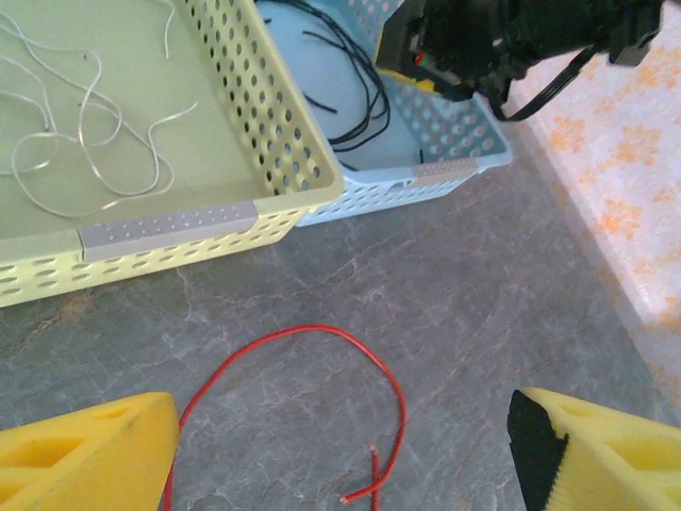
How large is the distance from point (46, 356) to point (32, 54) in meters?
0.20

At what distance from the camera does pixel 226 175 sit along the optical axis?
12.17 inches

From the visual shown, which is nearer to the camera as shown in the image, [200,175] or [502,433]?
[200,175]

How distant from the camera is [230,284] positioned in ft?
0.92

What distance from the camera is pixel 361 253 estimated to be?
1.146 feet

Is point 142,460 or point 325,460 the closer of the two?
point 142,460

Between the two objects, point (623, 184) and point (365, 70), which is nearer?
point (365, 70)

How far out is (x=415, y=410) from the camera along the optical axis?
308 millimetres

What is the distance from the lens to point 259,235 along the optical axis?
27.6 cm

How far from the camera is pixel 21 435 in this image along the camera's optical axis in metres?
0.07

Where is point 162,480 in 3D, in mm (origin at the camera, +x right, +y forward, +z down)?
(-37, 88, 48)

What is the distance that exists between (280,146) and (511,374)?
0.28 meters

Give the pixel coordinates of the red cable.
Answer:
(318, 328)

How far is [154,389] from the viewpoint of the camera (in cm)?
23.2

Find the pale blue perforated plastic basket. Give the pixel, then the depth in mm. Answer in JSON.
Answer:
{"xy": [457, 133], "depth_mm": 414}

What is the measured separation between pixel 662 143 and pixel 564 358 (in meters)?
0.31

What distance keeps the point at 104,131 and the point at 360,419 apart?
25.9 centimetres

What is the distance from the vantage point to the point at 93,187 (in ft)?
0.84

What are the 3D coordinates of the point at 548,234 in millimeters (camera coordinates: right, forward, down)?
(262, 512, -27)
